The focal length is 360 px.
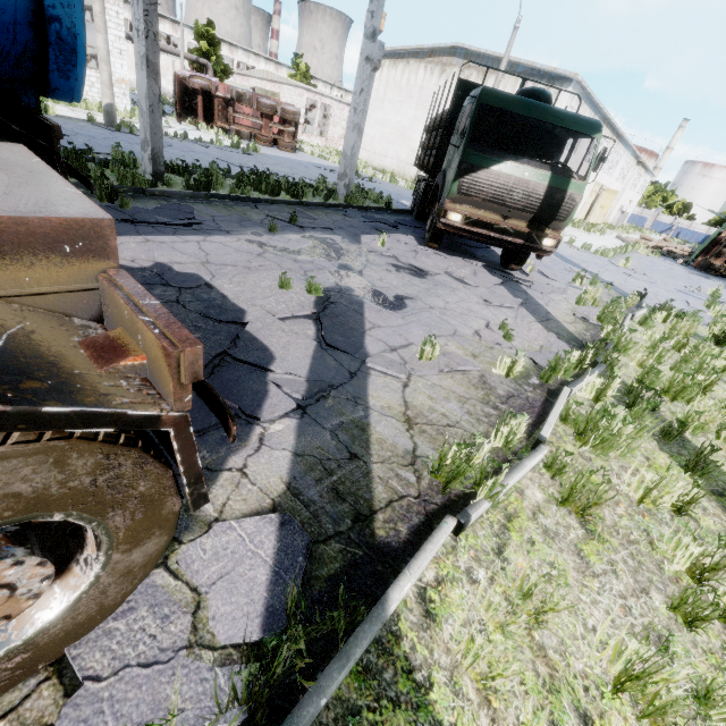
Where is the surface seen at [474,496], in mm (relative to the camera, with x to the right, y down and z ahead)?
(894, 1066, 2904)

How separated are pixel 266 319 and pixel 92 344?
3067 mm

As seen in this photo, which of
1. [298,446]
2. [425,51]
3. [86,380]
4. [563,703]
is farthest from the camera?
[425,51]

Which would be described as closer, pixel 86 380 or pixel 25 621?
pixel 86 380

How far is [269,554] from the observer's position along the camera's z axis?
206 cm

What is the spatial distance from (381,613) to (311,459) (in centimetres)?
119

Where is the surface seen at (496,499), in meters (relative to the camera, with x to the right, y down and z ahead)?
(1.05, 1.08, 2.86)

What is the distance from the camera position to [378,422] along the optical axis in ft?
11.1

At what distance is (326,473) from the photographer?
2742 mm

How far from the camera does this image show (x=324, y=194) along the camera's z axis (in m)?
12.9

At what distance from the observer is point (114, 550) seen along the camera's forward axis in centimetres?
146

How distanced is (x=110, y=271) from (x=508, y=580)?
2752mm

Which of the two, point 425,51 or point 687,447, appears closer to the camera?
point 687,447

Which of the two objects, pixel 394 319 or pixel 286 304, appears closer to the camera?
pixel 286 304

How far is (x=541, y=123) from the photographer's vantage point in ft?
30.3

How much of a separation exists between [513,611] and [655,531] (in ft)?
5.80

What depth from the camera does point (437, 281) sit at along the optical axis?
7.72 meters

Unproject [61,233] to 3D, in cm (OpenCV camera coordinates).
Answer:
(-112, -48, 135)

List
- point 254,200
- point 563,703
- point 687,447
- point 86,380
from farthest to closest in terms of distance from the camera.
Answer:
point 254,200
point 687,447
point 563,703
point 86,380

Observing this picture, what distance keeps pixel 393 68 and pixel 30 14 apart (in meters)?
32.2

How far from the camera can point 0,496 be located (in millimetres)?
1031

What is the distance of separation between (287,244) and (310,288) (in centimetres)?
270

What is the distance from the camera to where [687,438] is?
14.9ft
